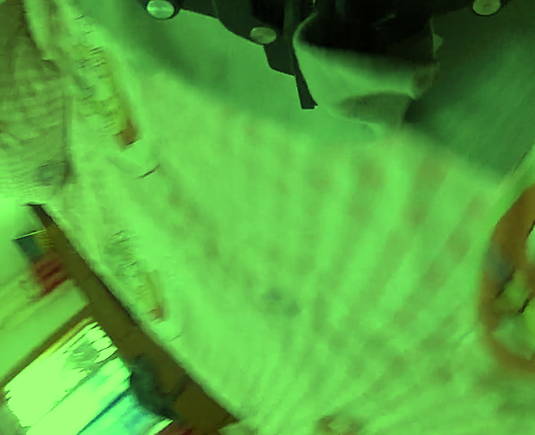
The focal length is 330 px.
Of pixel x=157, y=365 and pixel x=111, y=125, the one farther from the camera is pixel x=157, y=365.
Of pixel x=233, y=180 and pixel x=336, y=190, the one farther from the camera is pixel x=233, y=180.
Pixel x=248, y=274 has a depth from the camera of 45.2cm.
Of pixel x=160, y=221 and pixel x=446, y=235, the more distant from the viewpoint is pixel x=160, y=221.
